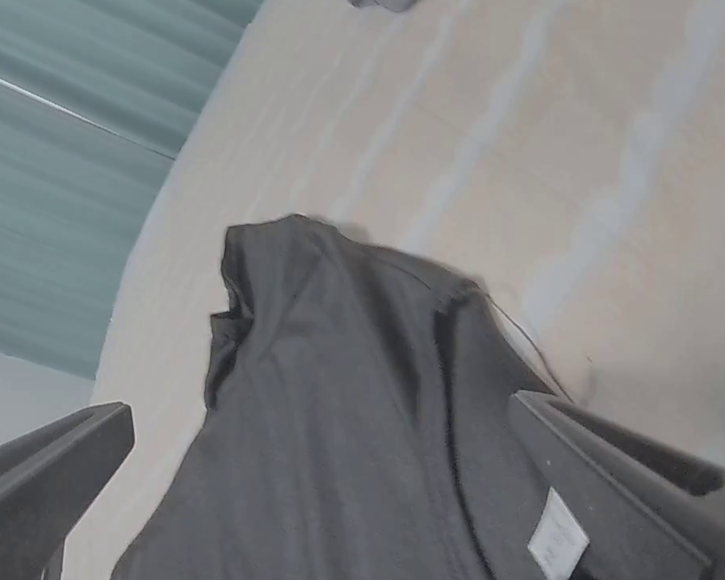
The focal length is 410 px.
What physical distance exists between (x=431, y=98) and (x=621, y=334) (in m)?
0.164

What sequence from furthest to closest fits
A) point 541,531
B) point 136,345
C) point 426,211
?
point 136,345 → point 426,211 → point 541,531

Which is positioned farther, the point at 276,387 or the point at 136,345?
the point at 136,345

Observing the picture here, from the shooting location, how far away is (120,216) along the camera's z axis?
1594 mm

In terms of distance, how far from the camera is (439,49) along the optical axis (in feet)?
0.740

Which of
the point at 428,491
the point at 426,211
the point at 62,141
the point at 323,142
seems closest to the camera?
the point at 428,491

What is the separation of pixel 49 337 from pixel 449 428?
2.612 m

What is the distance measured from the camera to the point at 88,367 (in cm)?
226.8

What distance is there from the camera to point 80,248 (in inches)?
65.24

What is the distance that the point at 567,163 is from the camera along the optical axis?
5.73 inches

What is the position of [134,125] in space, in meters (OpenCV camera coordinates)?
(-0.878, -0.607, 1.353)

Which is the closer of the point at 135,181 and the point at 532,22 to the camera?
the point at 532,22

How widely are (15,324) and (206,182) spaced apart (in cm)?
208.5

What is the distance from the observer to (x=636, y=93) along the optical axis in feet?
0.411

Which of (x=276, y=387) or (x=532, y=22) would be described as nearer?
(x=532, y=22)

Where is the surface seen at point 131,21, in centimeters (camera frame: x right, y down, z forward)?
(-80.2, -91.2, 110.3)

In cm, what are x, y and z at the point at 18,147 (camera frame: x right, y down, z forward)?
(-138.4, -51.7, 125.4)

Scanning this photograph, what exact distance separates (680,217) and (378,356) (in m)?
0.128

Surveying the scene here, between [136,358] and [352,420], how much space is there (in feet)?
2.108

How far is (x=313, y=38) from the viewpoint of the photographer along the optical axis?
0.435m

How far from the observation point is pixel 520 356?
0.473ft

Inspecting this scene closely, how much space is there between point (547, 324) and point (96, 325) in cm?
242.7

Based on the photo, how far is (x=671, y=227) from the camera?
112 mm
